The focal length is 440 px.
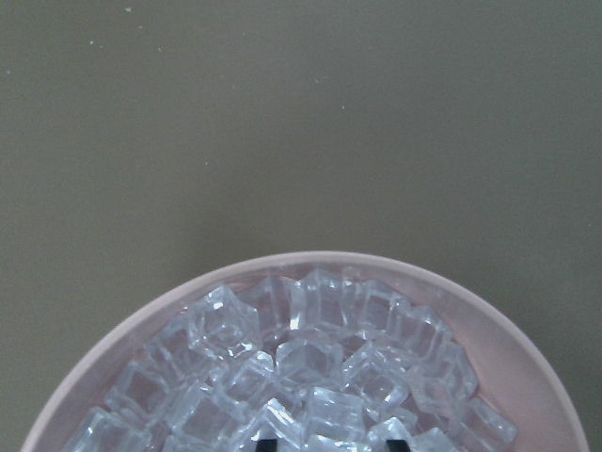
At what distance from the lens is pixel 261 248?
23.5 cm

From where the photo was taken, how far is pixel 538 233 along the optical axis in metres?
0.25

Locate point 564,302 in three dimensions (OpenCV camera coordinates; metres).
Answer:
(0.154, 0.043, 0.256)

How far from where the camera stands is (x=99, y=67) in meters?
0.22

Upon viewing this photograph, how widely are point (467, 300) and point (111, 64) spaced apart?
20.2 cm

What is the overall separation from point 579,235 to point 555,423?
138 mm

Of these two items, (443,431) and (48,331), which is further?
(48,331)

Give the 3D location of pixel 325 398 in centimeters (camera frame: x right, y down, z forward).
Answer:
(1.0, 6.9, 17.7)

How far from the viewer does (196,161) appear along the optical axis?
229 millimetres

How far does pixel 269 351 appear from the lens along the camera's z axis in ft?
0.58

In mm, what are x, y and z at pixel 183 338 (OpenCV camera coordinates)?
(-44, 41, 164)

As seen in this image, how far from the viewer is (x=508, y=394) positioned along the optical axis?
0.18m

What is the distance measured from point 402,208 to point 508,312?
0.286 feet

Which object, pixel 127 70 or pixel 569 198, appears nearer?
pixel 127 70

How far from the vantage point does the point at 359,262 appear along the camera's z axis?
0.14 m

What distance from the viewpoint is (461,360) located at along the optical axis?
18.5 cm

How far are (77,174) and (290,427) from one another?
6.29 inches

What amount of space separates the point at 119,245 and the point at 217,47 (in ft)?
0.38

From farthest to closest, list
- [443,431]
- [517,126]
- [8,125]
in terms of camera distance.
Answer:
1. [517,126]
2. [8,125]
3. [443,431]

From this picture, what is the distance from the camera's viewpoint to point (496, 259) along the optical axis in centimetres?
25.0

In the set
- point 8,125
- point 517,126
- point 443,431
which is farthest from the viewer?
point 517,126

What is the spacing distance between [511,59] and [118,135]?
22.0cm

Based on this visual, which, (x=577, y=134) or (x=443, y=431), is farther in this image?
(x=577, y=134)
